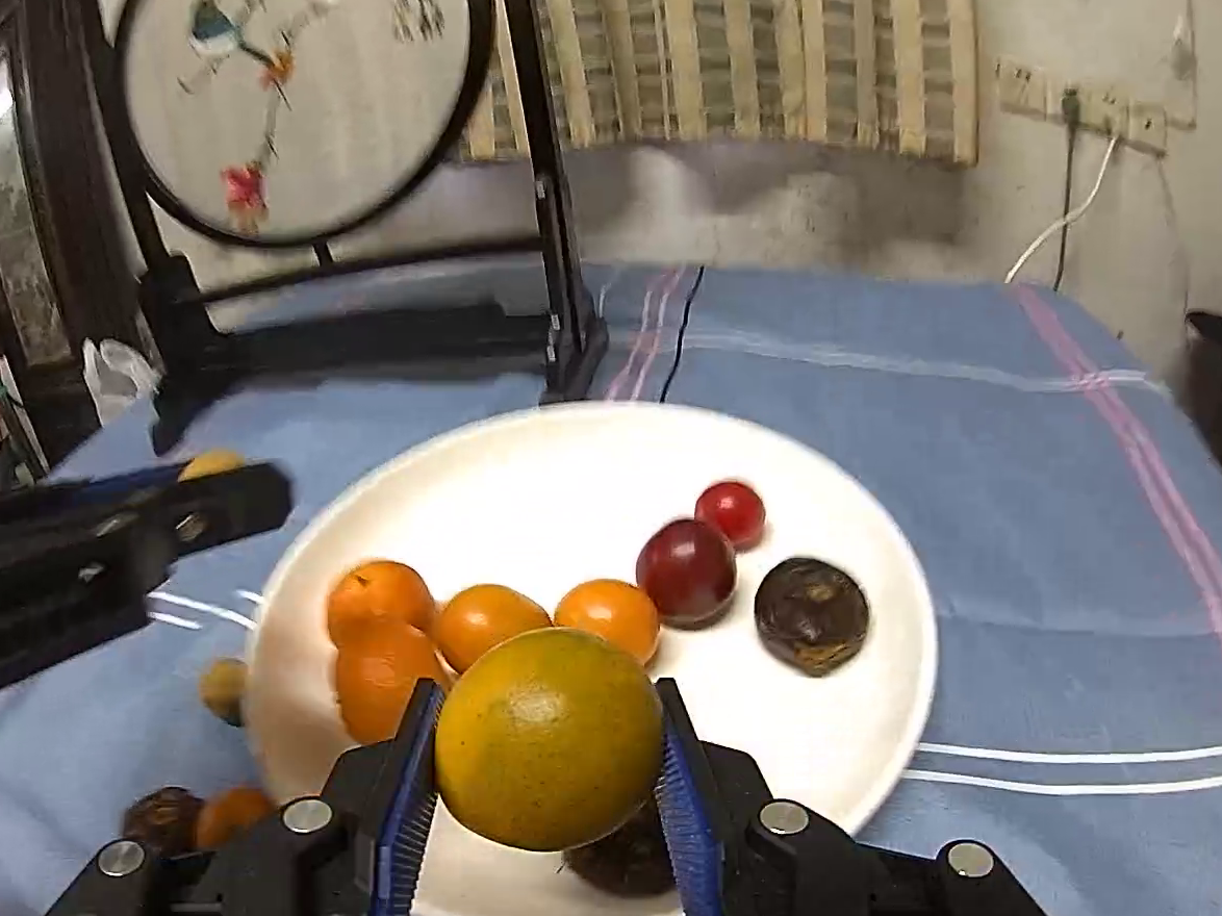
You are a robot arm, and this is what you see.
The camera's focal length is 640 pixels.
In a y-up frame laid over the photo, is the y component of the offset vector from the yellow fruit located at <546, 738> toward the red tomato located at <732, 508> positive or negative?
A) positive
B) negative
A
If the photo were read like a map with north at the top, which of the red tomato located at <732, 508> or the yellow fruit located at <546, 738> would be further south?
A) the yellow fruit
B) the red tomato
A
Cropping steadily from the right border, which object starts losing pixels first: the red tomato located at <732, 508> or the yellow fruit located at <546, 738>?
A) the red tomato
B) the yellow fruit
A
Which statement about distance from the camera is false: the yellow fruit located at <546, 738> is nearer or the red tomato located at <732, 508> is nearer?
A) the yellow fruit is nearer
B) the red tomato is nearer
B
